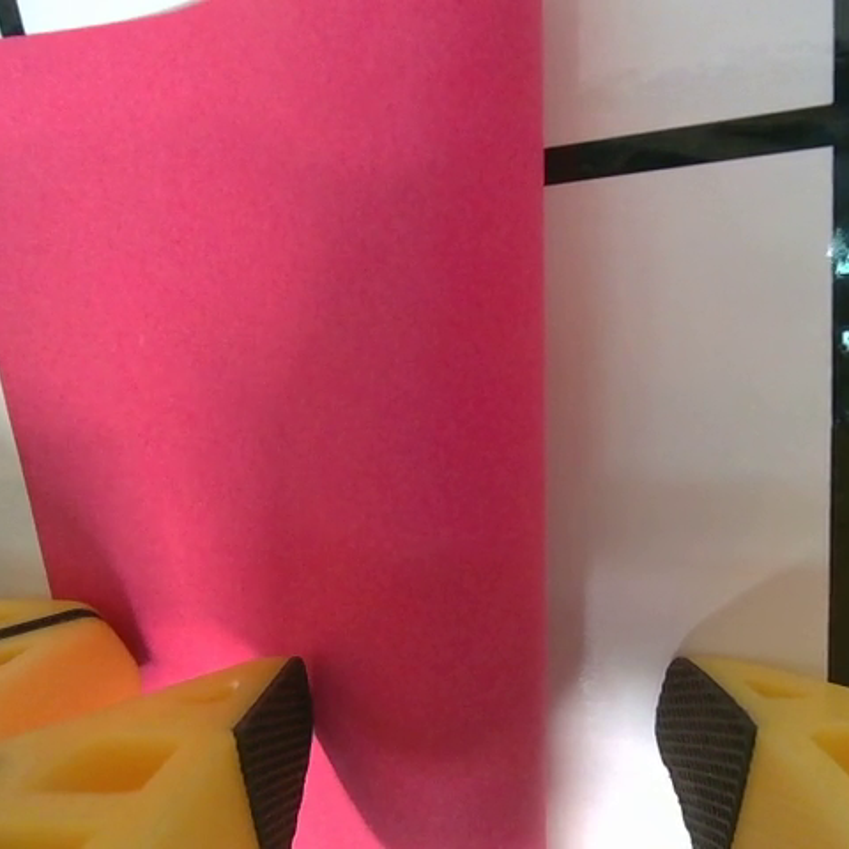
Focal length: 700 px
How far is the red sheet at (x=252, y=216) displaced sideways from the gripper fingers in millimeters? left: 30 mm
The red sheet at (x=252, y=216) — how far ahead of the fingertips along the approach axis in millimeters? 21 mm
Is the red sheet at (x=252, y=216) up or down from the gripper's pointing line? up
